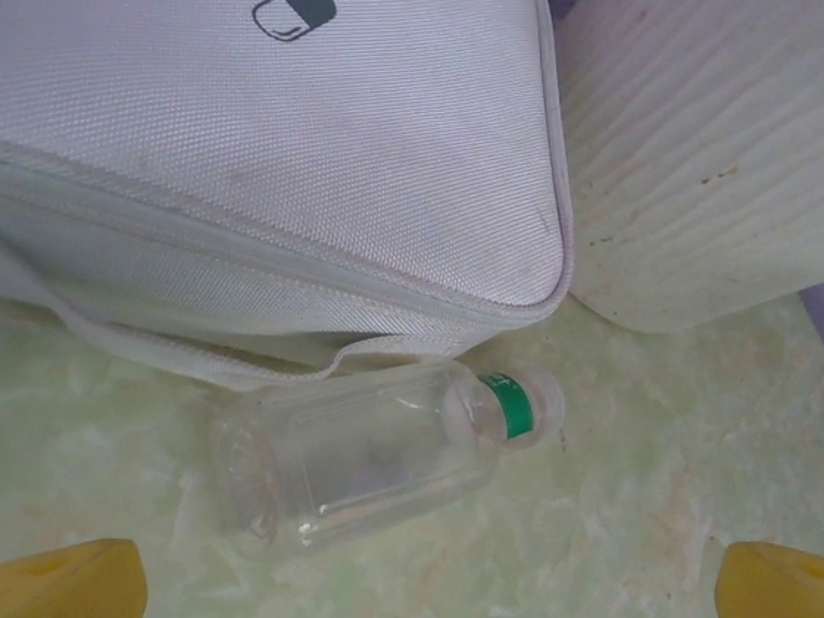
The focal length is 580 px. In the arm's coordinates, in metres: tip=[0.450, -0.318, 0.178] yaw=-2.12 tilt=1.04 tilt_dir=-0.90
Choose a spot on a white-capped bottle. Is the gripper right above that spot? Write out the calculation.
White-capped bottle: pixel (322, 462)
Where the gripper would land: (221, 578)
Error right in the image ~ 0.015 m
Error up in the image ~ 0.035 m
Image right, in the arm's axes = (cos(yaw), sin(yaw)) = (cos(-2.12), sin(-2.12)) = (-0.522, -0.853)
Image up, in the arm's axes = (-sin(yaw), cos(yaw)) = (0.853, -0.522)
Move = error right * image right + error up * image up = 0.015 * (-0.522, -0.853) + 0.035 * (0.853, -0.522) = (0.022, -0.031) m
New position = tip + move = (0.450, -0.318) + (0.022, -0.031) = (0.472, -0.349) m
Length of the move = sqrt(0.022**2 + (-0.031)**2) = 0.038 m
Lined up (within 0.02 m)? 0.038 >= 0.02, so no
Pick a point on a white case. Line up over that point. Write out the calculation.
White case: pixel (296, 180)
Where the gripper would land: (221, 578)
Error right in the image ~ -0.016 m, after correcting for the viewing angle (in raw pixels, the point is right of the landing spot)
Error up in the image ~ 0.111 m
Image right, in the arm's axes = (cos(yaw), sin(yaw)) = (cos(-2.12), sin(-2.12)) = (-0.522, -0.853)
Image up, in the arm's axes = (-sin(yaw), cos(yaw)) = (0.853, -0.522)
Move = error right * image right + error up * image up = -0.016 * (-0.522, -0.853) + 0.111 * (0.853, -0.522) = (0.103, -0.044) m
New position = tip + move = (0.450, -0.318) + (0.103, -0.044) = (0.553, -0.362) m
Length of the move = sqrt(0.103**2 + (-0.044)**2) = 0.112 m
Lined up already (within 0.02 m)? 0.112 >= 0.02, so no
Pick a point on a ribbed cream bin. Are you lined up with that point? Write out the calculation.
Ribbed cream bin: pixel (727, 121)
Where the gripper would land: (221, 578)
Error right in the image ~ 0.157 m
Error up in the image ~ 0.190 m
Image right, in the arm's axes = (cos(yaw), sin(yaw)) = (cos(-2.12), sin(-2.12)) = (-0.522, -0.853)
Image up, in the arm's axes = (-sin(yaw), cos(yaw)) = (0.853, -0.522)
Move = error right * image right + error up * image up = 0.157 * (-0.522, -0.853) + 0.190 * (0.853, -0.522) = (0.080, -0.233) m
New position = tip + move = (0.450, -0.318) + (0.080, -0.233) = (0.530, -0.551) m
Length of the move = sqrt(0.080**2 + (-0.233)**2) = 0.246 m
Lined up (within 0.02 m)? 0.246 >= 0.02, so no
